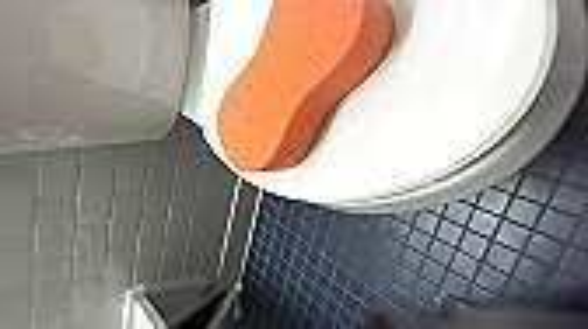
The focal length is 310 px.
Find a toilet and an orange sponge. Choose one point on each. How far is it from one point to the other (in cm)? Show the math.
Toilet: pixel (456, 110), depth ≈ 26.6 cm
Orange sponge: pixel (327, 43), depth ≈ 27.3 cm
Gap across the image ≈ 12.8 cm
Depth gap = 27.3 - 26.6 = 0.7 cm
Total distance = √(gap across the image² + depth gap²) = √(12.8² + 0.7²) = 12.8 cm
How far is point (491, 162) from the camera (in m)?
0.270
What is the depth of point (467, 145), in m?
0.262
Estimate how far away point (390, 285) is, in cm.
77.3
